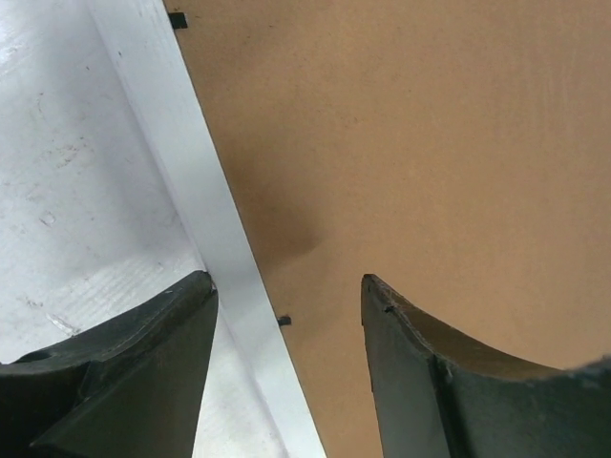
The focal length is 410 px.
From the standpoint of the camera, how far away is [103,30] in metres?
0.124

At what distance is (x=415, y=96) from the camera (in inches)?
6.65

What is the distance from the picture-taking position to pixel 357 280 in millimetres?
192

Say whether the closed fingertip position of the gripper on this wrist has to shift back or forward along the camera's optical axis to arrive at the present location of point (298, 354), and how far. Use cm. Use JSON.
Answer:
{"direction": "forward", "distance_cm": 4.1}

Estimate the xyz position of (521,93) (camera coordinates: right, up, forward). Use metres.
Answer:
(0.100, 0.063, 0.192)

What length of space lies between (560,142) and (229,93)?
0.584 ft

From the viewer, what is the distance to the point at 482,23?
0.552 ft

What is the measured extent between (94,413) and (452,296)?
19.7 cm

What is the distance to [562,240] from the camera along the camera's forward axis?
0.824 ft

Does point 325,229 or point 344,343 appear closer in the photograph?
point 325,229

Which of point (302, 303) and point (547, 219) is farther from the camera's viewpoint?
point (547, 219)

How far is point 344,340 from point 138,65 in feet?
0.480

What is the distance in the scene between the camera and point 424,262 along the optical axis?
206 mm

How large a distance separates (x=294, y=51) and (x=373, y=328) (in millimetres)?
95

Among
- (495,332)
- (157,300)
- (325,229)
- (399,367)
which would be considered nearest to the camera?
(399,367)

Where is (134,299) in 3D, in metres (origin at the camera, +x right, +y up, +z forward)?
(-0.069, -0.028, 0.164)

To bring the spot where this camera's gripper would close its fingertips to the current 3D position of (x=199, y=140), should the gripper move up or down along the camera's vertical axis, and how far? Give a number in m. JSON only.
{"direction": "up", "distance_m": 0.048}

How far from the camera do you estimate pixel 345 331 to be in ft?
0.655

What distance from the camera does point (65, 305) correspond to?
6.01 inches

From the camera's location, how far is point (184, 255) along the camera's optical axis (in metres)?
0.167

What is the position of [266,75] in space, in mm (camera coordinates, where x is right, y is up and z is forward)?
(-13, 52, 140)

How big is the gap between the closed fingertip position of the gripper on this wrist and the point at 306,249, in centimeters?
2.7

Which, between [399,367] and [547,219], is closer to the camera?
[399,367]

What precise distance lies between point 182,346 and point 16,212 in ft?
0.258

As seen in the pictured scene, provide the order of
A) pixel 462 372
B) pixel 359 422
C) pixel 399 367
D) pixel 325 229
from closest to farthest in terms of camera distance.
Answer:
pixel 462 372
pixel 399 367
pixel 325 229
pixel 359 422

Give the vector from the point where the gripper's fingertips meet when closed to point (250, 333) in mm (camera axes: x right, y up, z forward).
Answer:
(-16, -26, 26)

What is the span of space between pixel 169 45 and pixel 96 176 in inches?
2.03
